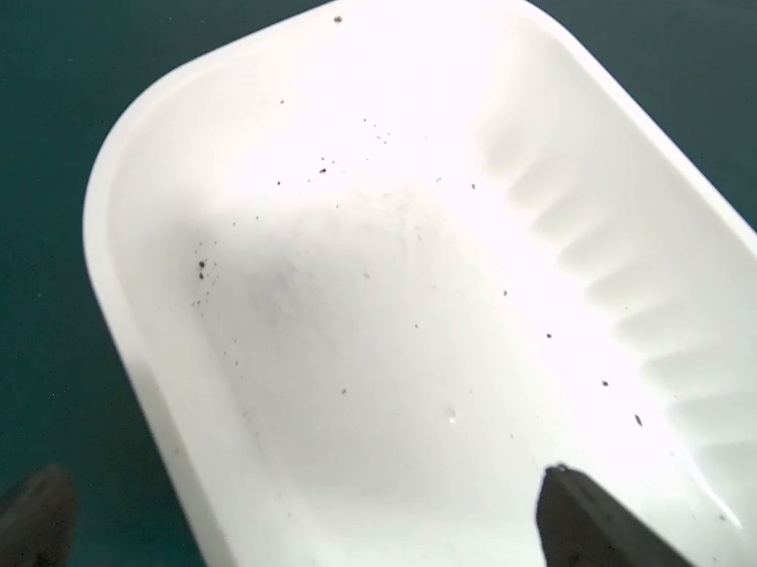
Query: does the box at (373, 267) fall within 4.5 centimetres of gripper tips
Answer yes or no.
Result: No.
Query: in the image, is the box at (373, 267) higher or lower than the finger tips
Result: Higher.
